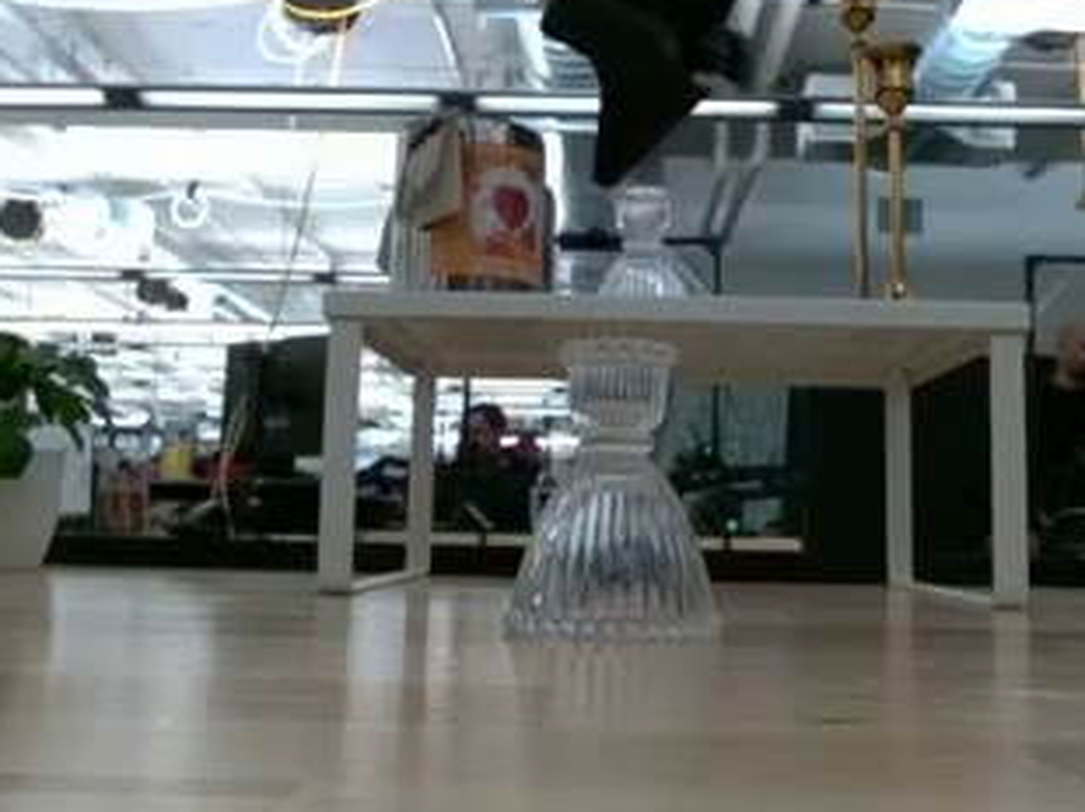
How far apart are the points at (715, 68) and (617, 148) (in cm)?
11.1
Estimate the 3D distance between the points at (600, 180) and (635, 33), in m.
0.13
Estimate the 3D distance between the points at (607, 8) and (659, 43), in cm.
3.0
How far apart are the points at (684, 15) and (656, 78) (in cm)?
6.2
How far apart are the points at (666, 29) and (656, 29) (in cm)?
1.6
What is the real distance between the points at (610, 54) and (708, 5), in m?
0.08
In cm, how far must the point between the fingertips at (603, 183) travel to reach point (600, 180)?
0.6
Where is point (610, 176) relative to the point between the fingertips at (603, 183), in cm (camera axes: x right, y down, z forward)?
0.4, -0.2, -1.0
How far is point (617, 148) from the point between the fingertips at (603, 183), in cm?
2.7
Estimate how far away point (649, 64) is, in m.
0.54
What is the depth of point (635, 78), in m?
0.54
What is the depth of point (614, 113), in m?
0.63
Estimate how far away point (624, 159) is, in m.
0.64
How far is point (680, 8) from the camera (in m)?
0.59
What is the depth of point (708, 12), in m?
0.59
